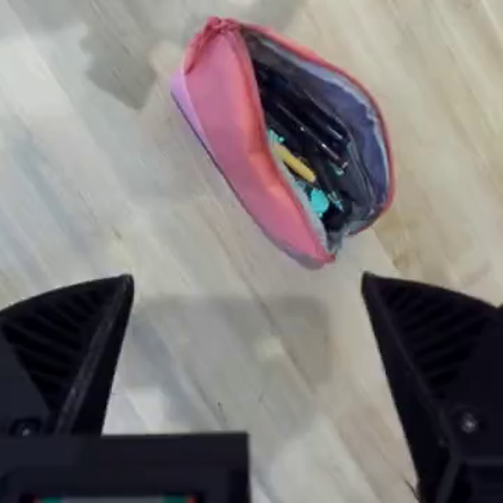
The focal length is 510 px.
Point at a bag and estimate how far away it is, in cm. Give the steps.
Pixel: (282, 116)
Edges: (197, 35), (372, 222)
Span in the image = √((372 − 197)² + (222 − 35)²) = 256 px
Physical span ≈ 21.7 cm
Depth = focal length × physical span / span in the image = 510 × 21.7 / 256 = 43.2 cm
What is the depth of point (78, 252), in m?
0.463
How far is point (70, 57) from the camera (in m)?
0.467
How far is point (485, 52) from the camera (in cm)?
52.8
